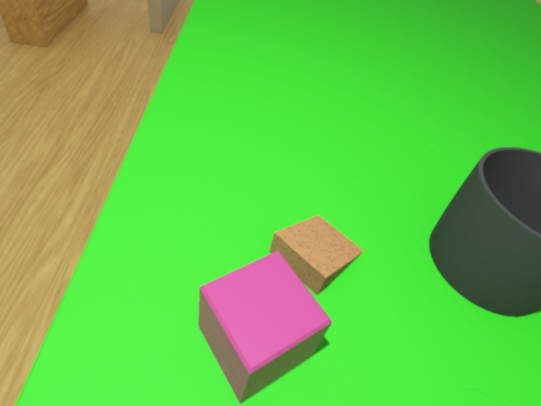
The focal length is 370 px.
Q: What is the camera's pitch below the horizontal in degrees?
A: 46
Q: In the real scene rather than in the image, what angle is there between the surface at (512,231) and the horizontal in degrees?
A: 90
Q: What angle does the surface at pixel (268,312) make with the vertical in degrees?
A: 90
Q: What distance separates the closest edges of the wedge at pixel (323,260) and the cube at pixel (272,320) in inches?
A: 1
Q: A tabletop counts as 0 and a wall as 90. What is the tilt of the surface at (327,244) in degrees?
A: 21
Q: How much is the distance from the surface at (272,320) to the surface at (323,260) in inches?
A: 3
